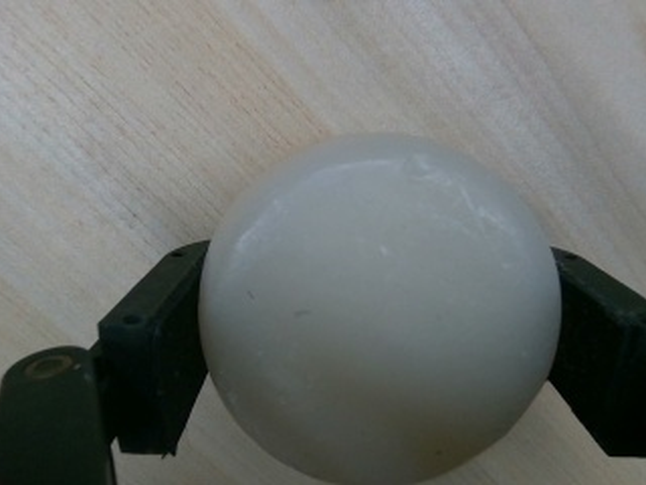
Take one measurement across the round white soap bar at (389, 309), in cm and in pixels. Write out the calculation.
True size: about 5.8 cm
Opposite edges: (200, 309), (560, 309)
Apparent size = 560 - 200 = 360 px
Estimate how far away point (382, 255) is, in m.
0.063
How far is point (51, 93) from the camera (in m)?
0.098
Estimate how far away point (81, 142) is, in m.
0.101
